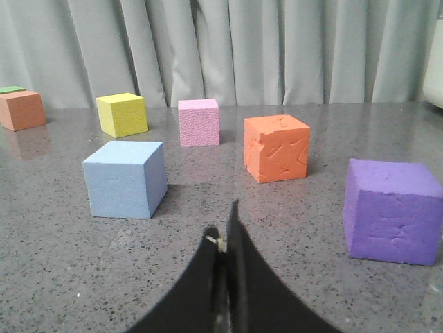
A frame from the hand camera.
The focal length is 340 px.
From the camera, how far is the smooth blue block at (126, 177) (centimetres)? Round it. 32 centimetres
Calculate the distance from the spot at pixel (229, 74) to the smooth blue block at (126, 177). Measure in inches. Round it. 19 inches
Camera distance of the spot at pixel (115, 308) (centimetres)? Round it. 23 centimetres
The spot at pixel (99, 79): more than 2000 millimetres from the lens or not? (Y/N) N
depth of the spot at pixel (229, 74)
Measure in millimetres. 743 millimetres
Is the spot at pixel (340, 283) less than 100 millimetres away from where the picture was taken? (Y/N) N
